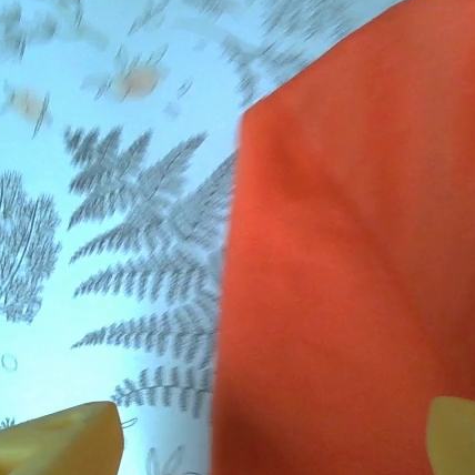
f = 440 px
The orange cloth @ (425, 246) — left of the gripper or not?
No
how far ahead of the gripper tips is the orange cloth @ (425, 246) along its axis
Roughly 8.1 centimeters.
